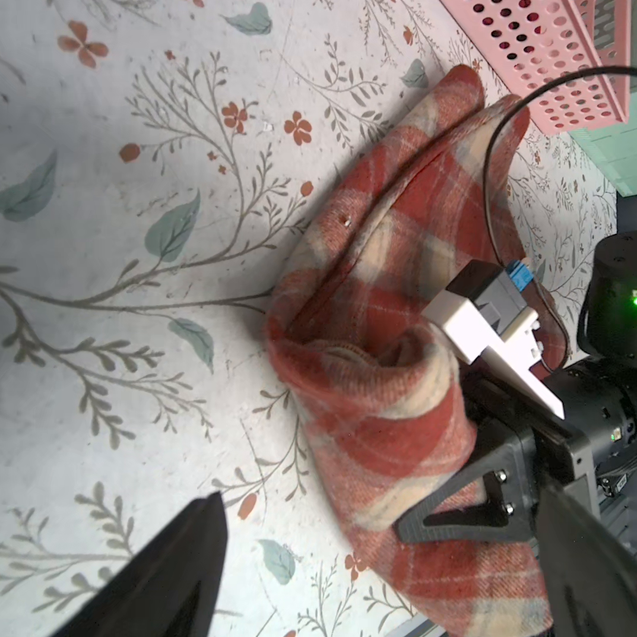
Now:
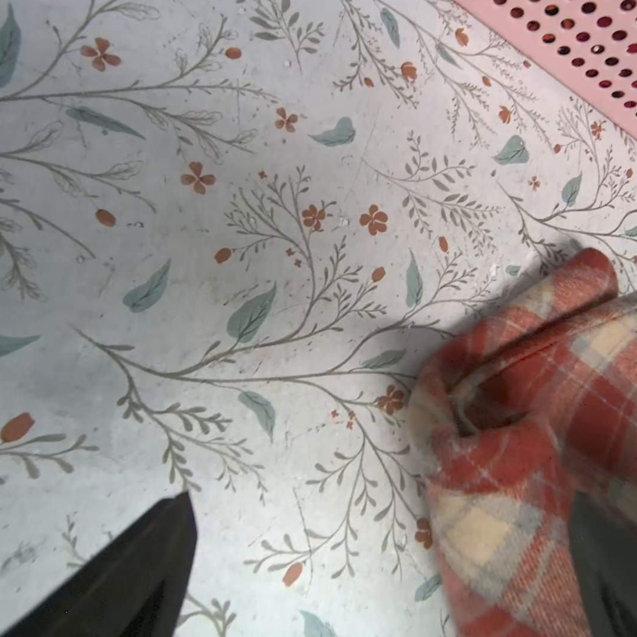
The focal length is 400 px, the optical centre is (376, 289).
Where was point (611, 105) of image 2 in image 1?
[488, 44]
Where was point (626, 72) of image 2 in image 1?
[505, 12]
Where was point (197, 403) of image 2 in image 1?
[117, 337]
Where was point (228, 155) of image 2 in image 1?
[122, 20]
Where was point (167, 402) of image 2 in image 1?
[76, 338]
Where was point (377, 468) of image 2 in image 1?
hidden
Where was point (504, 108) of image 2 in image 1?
[407, 29]
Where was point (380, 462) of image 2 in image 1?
hidden
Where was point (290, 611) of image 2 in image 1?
[248, 543]
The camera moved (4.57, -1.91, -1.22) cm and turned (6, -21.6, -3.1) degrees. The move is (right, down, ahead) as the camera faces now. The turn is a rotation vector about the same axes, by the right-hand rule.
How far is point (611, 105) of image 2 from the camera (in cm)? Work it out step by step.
Match in image 1: (488, 44)
Lens distortion: small, but non-square pixels can throw off triangulation
Depth ≈ 31.1 cm
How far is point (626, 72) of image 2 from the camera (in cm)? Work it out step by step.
Match in image 1: (505, 12)
Lens distortion: small, but non-square pixels can throw off triangulation
Depth ≈ 28.4 cm
